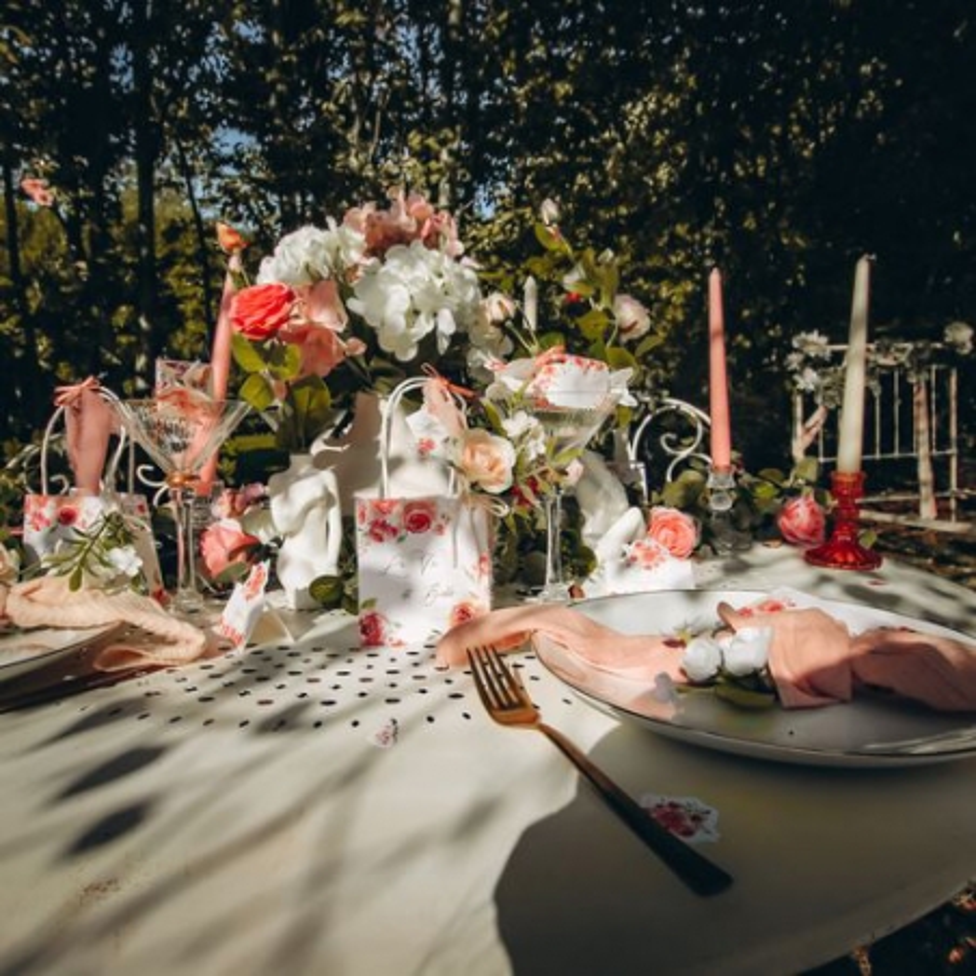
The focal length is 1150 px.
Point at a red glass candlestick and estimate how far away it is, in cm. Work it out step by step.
Position in the image: (845, 530)
Endpoints: (843, 568), (847, 473)
Size in pixels = √((847 - 843)² + (568 - 473)²) = 95 px
Physical size ≈ 9.5 cm
Distance = focal length × physical size / size in pixels = 1150 × 9.5 / 95 = 115.0 cm
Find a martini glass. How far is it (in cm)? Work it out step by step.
Position in the image: (182, 463)
Endpoints: (180, 400), (188, 614)
Size in pixels = √((188 - 180)² + (614 - 400)²) = 214 px
Physical size ≈ 17.7 cm
Distance = focal length × physical size / size in pixels = 1150 × 17.7 / 214 = 95.1 cm
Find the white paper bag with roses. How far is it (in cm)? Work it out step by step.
Position in the image: (419, 560)
Endpoints: (417, 642), (422, 381)
Size in pixels = √((422 - 417)² + (642 - 381)²) = 261 px
Physical size ≈ 20.9 cm
Distance = focal length × physical size / size in pixels = 1150 × 20.9 / 261 = 92.1 cm
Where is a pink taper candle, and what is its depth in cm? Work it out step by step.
Position in the image: (219, 366)
Endpoints: (206, 493), (232, 255)
Size in pixels = √((232 - 206)² + (493 - 255)²) = 239 px
Physical size ≈ 21.4 cm
Distance = focal length × physical size / size in pixels = 1150 × 21.4 / 239 = 103.0 cm
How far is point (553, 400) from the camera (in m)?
0.908
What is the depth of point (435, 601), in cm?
92.1
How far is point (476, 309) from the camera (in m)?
1.046
